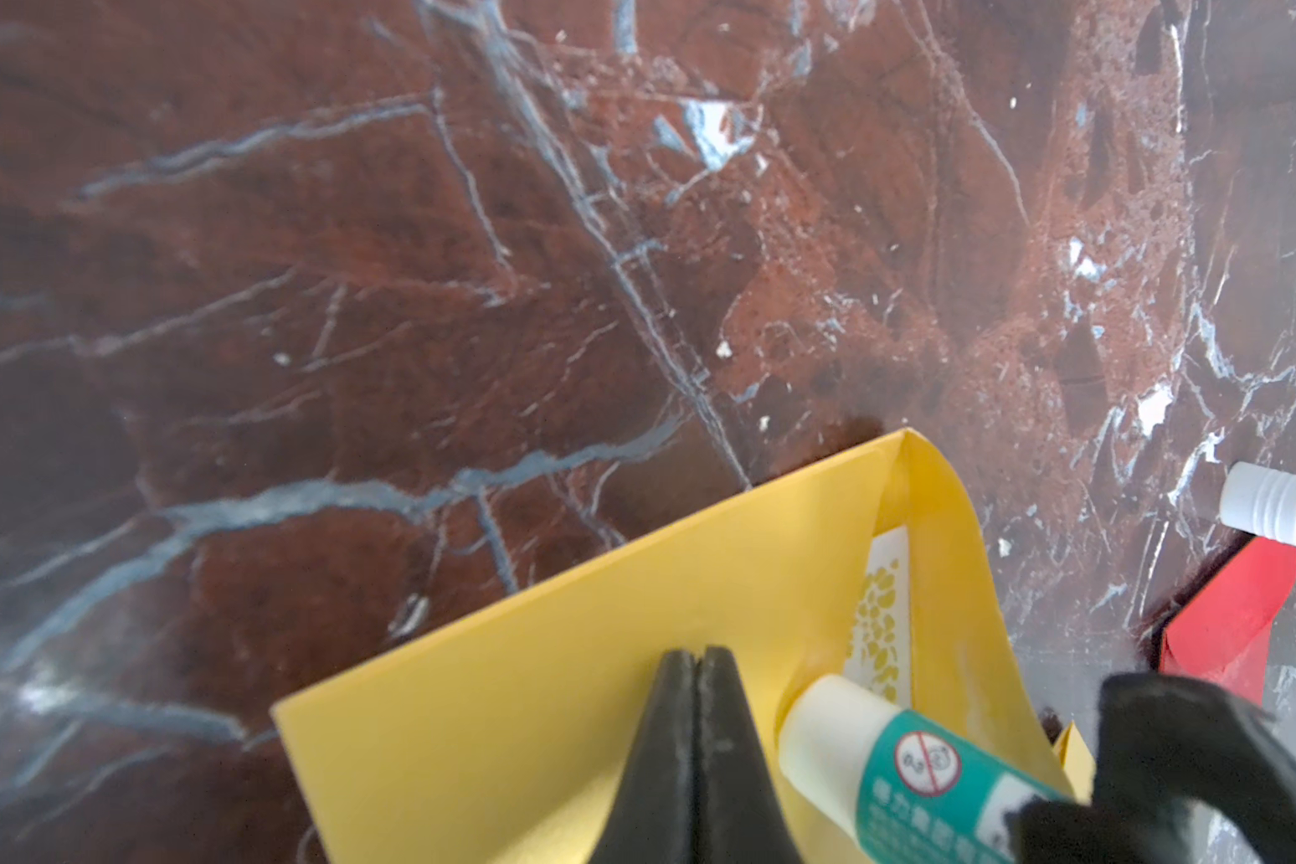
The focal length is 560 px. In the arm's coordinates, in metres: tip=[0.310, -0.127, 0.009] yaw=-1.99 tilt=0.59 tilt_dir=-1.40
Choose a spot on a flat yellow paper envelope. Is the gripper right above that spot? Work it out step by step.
Flat yellow paper envelope: pixel (591, 643)
Spot straight below the gripper: (682, 660)
Error right in the picture ≈ -0.017 m
Error up in the picture ≈ 0.010 m
Picture right, in the arm's axes = (cos(yaw), sin(yaw)) = (cos(-1.99), sin(-1.99)) = (-0.407, -0.913)
Picture up, in the arm's axes = (-sin(yaw), cos(yaw)) = (0.913, -0.407)
Move = error right × picture right + error up × picture up = -0.017 × (-0.407, -0.913) + 0.010 × (0.913, -0.407) = (0.016, 0.011) m
Target = tip + move = (0.310, -0.127) + (0.016, 0.011) = (0.326, -0.116) m
Distance to move = √(0.016² + 0.011²) = 0.019 m
Lined up (within 0.02 m)? 0.019 < 0.02, so yes
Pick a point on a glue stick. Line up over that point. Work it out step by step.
Glue stick: pixel (897, 764)
Spot straight below the gripper: (682, 660)
Error right in the picture ≈ 0.023 m
Error up in the picture ≈ -0.008 m
Picture right, in the arm's axes = (cos(yaw), sin(yaw)) = (cos(-1.99), sin(-1.99)) = (-0.407, -0.913)
Picture up, in the arm's axes = (-sin(yaw), cos(yaw)) = (0.913, -0.407)
Move = error right × picture right + error up × picture up = 0.023 × (-0.407, -0.913) + (-0.008) × (0.913, -0.407) = (-0.017, -0.018) m
Target = tip + move = (0.310, -0.127) + (-0.017, -0.018) = (0.293, -0.145) m
Distance to move = √((-0.017)² + (-0.018)²) = 0.025 m
Lined up to begin with (within 0.02 m)? 0.025 ≥ 0.02, so no
